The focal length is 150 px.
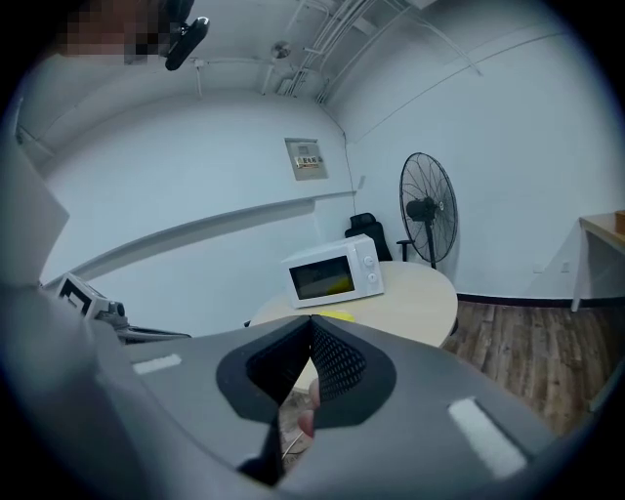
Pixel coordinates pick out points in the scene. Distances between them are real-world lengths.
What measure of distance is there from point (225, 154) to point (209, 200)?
49.9cm

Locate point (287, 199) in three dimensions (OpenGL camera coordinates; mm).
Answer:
(-256, 466, -1462)

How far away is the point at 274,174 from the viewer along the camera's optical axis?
4.654 ft

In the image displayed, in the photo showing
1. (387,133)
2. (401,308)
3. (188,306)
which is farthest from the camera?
(387,133)

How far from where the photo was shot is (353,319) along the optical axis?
0.47 meters

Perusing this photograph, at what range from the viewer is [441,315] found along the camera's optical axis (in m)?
0.34

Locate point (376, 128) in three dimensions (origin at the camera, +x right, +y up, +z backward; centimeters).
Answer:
(76.4, 139.8, -141.3)

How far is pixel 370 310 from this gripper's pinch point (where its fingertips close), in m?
0.52

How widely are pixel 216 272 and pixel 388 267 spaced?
1.46 m

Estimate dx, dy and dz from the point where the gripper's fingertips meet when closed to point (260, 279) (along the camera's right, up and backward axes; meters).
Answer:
(-0.525, -0.299, -1.327)

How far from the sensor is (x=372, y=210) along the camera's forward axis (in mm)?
1824

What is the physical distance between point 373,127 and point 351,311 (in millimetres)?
2001

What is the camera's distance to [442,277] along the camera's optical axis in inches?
21.07

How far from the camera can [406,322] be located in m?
0.39

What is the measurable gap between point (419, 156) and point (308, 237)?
130.7 centimetres

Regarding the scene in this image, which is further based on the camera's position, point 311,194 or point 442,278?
point 311,194

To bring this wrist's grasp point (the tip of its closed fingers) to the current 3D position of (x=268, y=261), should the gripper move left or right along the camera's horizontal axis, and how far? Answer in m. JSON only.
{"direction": "left", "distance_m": 0.453}

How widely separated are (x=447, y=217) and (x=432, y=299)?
764 millimetres

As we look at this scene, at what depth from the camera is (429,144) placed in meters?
1.02

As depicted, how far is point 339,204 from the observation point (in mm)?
1827

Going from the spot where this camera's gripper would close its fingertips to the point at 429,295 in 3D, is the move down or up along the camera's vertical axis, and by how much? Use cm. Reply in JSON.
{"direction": "down", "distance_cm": 14.2}

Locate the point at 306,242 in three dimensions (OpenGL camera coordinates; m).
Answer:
(-0.074, 0.029, -1.683)

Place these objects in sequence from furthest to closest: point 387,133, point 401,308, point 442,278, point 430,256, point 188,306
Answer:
point 387,133, point 188,306, point 430,256, point 442,278, point 401,308

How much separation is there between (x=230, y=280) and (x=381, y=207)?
6.147 feet

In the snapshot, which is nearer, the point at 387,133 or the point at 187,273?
the point at 187,273

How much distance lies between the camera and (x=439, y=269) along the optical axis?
126.9 centimetres

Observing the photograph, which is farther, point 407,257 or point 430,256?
point 407,257
